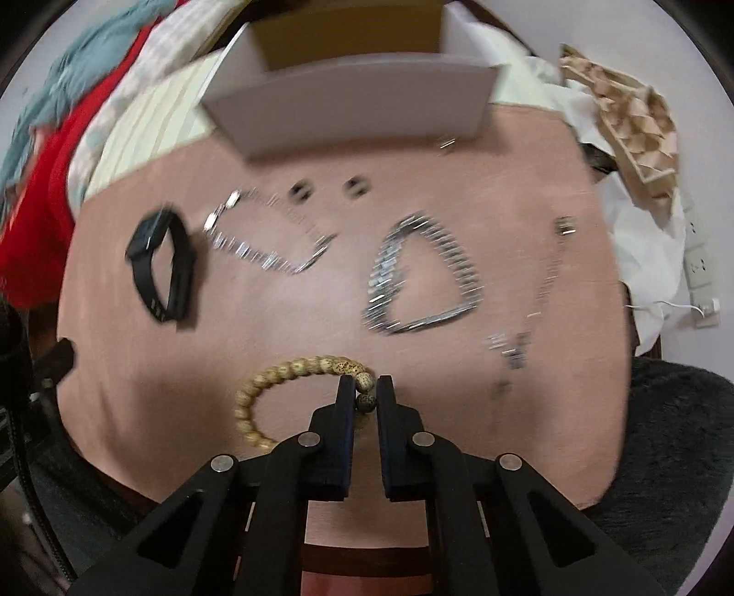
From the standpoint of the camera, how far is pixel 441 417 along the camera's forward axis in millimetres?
145

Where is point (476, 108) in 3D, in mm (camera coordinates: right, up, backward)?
(80, 145, -151)

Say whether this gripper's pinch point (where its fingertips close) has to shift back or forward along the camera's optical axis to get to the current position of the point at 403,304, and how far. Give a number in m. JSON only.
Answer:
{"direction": "forward", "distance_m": 0.027}

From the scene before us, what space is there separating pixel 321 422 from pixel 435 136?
194 millimetres

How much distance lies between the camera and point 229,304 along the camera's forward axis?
16.6cm

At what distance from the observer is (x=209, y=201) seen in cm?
18.1

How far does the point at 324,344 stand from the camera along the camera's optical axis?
157 millimetres

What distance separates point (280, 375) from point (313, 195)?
0.374 ft

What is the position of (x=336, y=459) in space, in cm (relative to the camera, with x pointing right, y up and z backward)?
(-0.8, -4.2, -7.2)

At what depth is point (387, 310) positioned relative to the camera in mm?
157

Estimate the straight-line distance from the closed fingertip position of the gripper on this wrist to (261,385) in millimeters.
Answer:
65

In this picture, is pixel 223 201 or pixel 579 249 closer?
pixel 579 249

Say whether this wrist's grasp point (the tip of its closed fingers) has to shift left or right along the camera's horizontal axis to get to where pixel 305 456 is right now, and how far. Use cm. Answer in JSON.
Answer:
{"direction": "left", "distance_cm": 1.8}

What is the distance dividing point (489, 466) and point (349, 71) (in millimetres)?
210

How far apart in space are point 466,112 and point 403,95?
1.93 inches

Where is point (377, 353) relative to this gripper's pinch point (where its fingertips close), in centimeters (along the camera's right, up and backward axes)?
(0.6, 1.4, -2.5)

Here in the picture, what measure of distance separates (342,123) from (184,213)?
0.14 metres

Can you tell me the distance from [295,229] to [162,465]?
20.6cm

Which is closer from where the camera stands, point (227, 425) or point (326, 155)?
point (227, 425)

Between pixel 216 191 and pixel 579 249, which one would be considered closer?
pixel 579 249

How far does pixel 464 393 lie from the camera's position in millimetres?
146

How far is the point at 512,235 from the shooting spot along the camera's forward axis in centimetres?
15.6

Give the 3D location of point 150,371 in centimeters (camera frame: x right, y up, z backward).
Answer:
(-16.2, -4.5, -16.5)

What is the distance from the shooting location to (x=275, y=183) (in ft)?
0.58

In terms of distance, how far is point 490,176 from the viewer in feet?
0.54
